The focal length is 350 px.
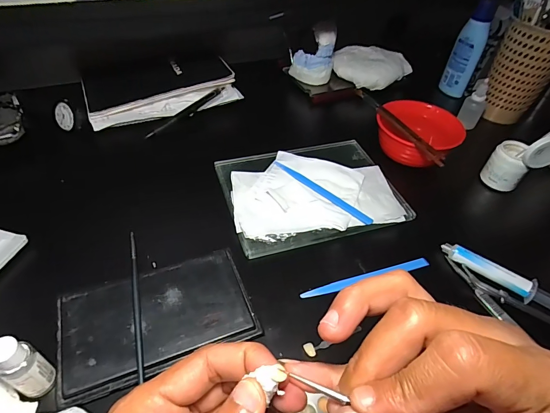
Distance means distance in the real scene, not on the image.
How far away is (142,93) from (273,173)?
0.242 m

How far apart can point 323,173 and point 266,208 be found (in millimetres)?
89

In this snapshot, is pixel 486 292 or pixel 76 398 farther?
pixel 486 292

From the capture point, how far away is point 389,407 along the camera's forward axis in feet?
0.421

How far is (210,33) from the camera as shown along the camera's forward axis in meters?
0.588

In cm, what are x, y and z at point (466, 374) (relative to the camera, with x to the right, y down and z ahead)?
(6.4, 5.6, 11.7)

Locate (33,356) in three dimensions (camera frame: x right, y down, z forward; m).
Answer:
(-0.163, 0.101, 0.235)

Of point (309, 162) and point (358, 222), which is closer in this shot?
point (358, 222)

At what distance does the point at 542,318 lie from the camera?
0.319 meters

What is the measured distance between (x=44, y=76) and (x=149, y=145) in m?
0.216

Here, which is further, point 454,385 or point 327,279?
point 327,279

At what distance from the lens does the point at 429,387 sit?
122mm

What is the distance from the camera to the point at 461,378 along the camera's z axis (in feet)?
0.384

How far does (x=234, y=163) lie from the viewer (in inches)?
17.29

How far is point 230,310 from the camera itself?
0.962 feet

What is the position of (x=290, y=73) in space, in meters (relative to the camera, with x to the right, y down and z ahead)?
(0.026, -0.227, 0.597)

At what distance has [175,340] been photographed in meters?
0.275

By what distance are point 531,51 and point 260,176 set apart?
16.25 inches

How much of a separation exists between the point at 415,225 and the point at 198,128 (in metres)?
0.319

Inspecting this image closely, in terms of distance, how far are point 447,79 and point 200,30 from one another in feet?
1.409

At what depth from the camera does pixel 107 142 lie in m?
0.472

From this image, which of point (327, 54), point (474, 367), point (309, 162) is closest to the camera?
point (474, 367)

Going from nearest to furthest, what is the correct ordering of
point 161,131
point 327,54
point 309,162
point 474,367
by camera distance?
point 474,367
point 309,162
point 161,131
point 327,54
